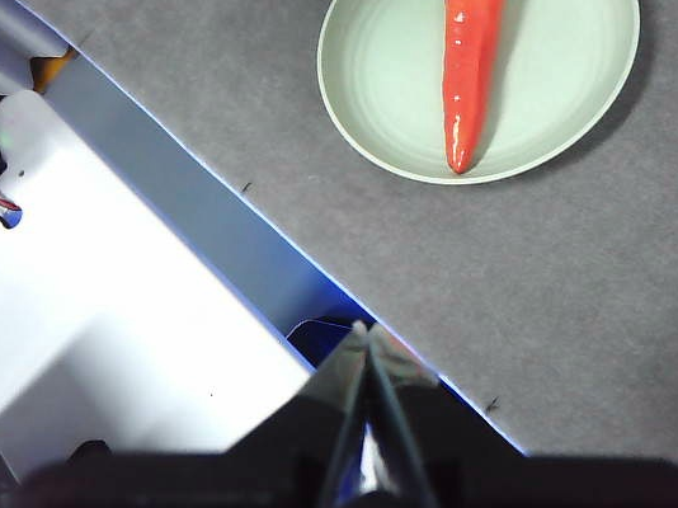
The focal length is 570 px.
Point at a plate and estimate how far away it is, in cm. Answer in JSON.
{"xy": [563, 67], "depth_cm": 35.6}
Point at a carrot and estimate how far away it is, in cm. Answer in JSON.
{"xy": [472, 48], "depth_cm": 34.8}
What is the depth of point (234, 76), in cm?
43.1
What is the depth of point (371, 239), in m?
0.365
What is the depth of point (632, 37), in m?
0.326
